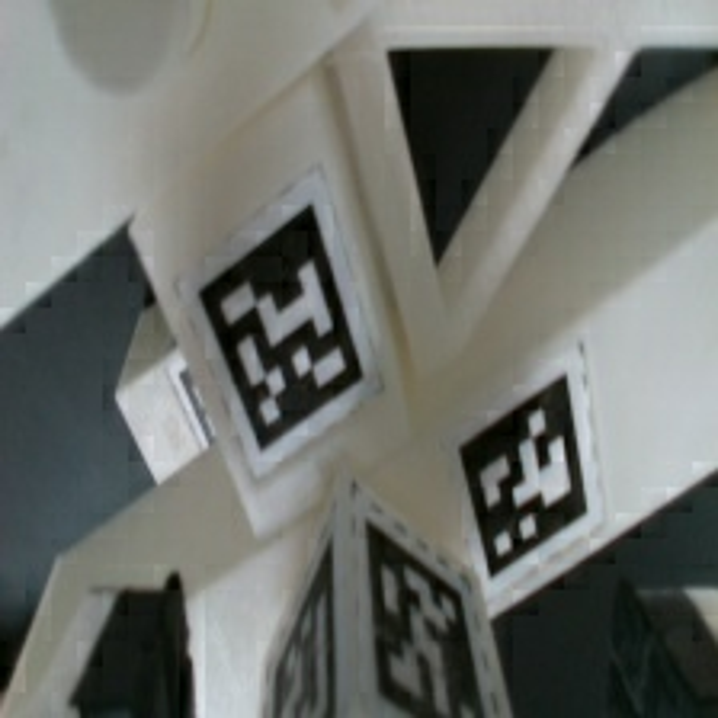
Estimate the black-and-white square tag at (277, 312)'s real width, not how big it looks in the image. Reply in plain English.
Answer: The physical width of the black-and-white square tag at (277, 312) comes out to 2.4 cm.
